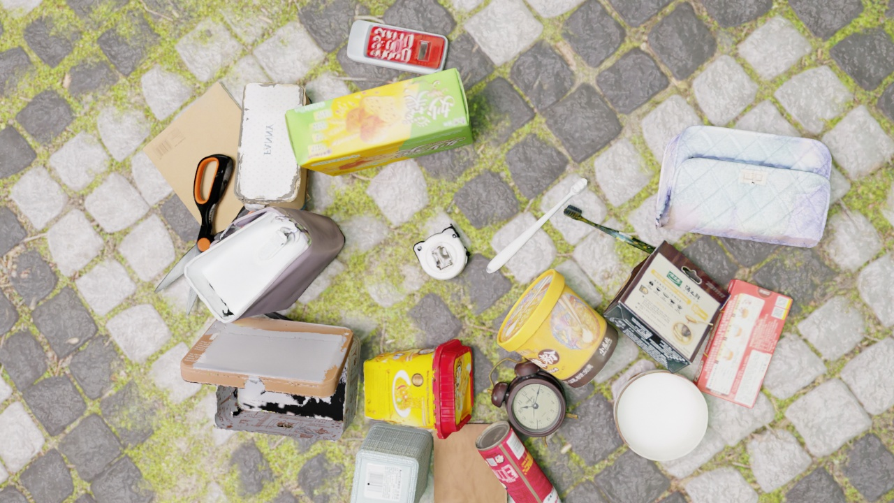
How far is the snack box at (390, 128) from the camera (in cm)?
80.4
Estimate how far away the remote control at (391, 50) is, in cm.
87.2
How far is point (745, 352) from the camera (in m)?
0.817
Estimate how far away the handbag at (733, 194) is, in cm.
80.4
